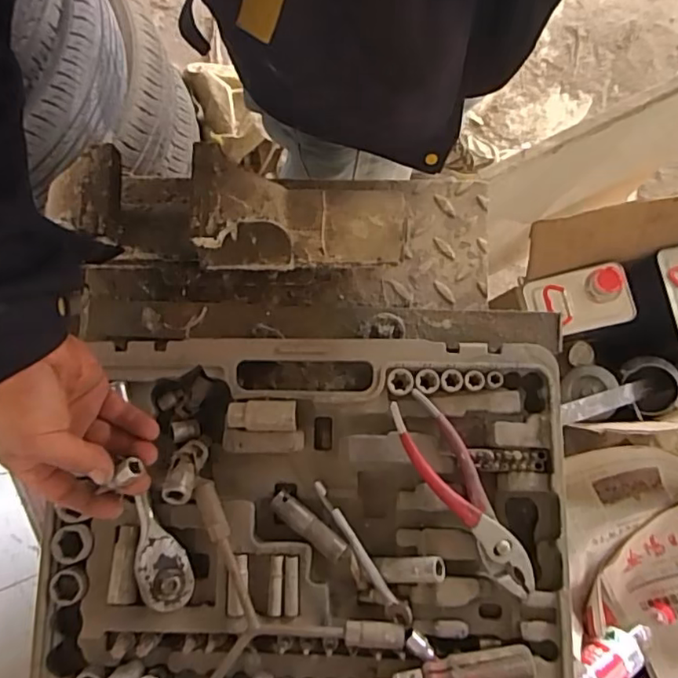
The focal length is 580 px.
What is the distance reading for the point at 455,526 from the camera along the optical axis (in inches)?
20.27

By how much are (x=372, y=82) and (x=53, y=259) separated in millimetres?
257

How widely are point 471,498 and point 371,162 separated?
0.39 metres

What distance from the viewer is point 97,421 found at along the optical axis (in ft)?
1.52

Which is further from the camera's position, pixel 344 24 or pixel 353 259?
pixel 353 259

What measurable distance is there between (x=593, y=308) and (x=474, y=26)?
0.72 metres

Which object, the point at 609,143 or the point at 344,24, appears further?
the point at 609,143

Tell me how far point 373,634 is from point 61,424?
0.30m

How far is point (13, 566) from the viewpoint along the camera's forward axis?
1.04 meters

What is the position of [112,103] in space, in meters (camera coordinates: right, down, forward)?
(-0.356, -0.370, 0.911)

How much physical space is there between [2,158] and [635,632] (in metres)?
1.00

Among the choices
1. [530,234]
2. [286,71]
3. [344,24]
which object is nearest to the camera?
[344,24]

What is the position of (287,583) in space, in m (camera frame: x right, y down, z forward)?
(-0.045, 0.216, 0.513)

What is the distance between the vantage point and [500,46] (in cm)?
44.0

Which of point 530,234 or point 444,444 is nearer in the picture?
point 444,444

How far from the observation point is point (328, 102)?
1.434 ft

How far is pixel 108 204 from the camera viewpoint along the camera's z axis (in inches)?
18.88

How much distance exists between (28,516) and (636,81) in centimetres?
168.3

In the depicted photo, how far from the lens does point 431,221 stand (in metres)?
0.61

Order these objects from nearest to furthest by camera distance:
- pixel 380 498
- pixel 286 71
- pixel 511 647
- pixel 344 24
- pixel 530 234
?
1. pixel 344 24
2. pixel 286 71
3. pixel 511 647
4. pixel 380 498
5. pixel 530 234

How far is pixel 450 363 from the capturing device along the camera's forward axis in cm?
53.3

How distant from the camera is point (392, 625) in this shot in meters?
0.49

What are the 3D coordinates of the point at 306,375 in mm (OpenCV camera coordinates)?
(-33, 37, 583)
